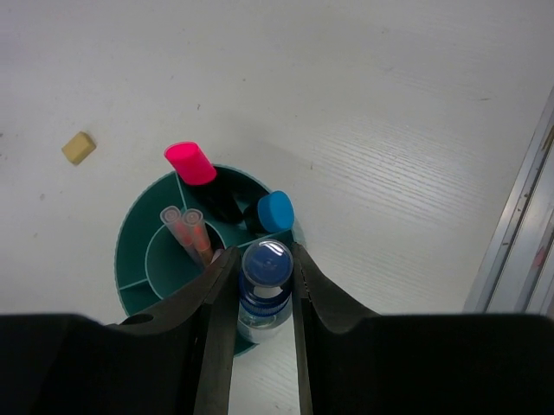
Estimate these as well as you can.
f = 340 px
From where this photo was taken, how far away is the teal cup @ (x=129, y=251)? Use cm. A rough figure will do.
28 centimetres

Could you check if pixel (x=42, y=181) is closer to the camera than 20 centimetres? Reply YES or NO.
NO

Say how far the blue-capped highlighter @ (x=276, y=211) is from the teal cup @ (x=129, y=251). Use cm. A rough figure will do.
14 centimetres

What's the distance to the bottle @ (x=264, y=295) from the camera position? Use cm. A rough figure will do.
13 centimetres

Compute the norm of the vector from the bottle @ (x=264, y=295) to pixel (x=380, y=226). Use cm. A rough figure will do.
22 centimetres

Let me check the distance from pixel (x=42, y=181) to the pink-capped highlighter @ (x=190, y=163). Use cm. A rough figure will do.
28 centimetres

